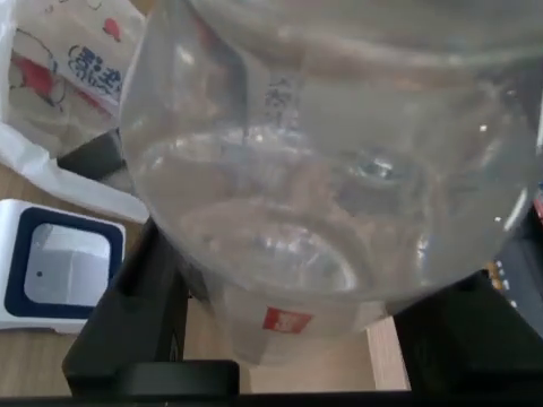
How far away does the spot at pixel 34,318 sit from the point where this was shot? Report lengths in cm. 26.1 cm.
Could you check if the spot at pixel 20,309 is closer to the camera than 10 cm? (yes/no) No.
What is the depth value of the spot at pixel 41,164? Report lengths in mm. 283 mm.
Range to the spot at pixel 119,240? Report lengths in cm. 33.6 cm.
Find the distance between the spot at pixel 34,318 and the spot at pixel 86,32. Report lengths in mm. 325 mm.
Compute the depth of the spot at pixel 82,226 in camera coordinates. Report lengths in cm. 31.1 cm.
